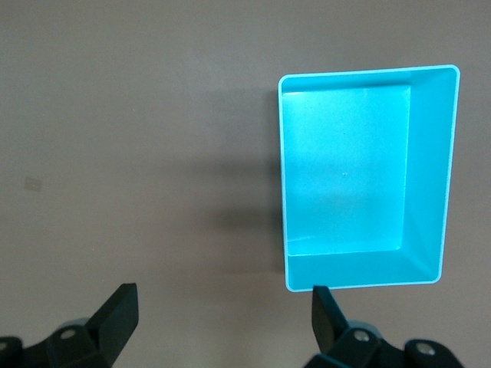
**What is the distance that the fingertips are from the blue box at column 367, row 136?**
43.0 cm.

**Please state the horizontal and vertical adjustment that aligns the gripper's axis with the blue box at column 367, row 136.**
21.9 cm right; 10.3 cm up.

